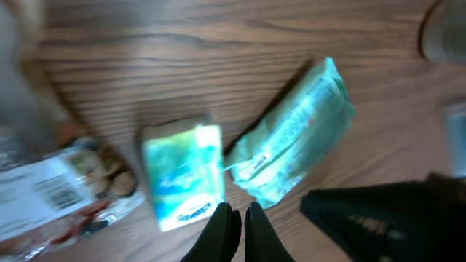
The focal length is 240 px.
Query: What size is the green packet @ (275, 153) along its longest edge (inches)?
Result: Probably 4.7 in.
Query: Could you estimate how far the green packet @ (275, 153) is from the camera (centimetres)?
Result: Approximately 19.1 cm.
